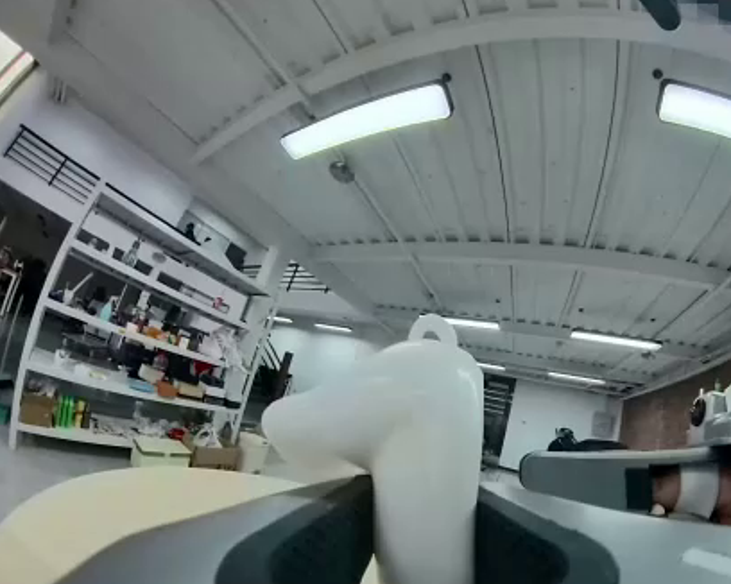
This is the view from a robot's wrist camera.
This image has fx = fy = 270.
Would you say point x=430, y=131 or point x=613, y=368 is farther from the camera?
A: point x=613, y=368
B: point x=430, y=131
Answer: A
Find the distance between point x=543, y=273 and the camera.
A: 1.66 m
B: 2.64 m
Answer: B
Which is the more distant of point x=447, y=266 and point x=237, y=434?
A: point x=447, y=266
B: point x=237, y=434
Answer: A
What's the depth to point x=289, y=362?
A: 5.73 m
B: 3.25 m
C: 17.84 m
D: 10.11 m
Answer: A
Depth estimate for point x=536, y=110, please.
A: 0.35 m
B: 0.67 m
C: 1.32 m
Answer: C
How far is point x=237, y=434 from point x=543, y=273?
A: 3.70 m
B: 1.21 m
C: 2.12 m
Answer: A
